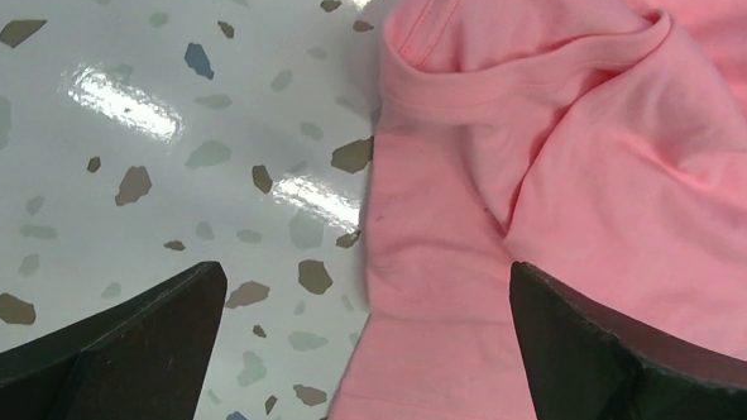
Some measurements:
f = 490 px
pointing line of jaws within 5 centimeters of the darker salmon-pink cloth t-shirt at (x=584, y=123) no
